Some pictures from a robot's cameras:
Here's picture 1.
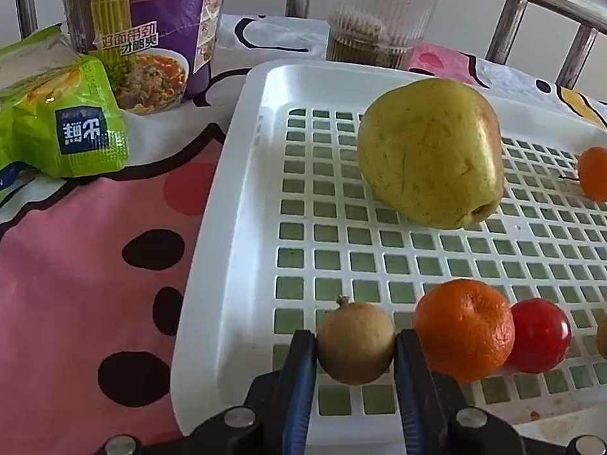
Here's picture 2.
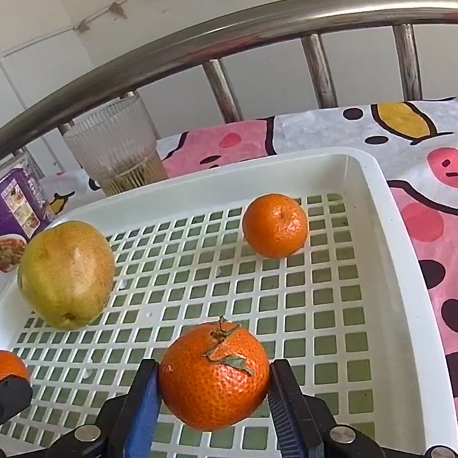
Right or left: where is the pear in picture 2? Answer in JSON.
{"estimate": "left"}
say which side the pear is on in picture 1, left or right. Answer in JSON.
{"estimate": "right"}
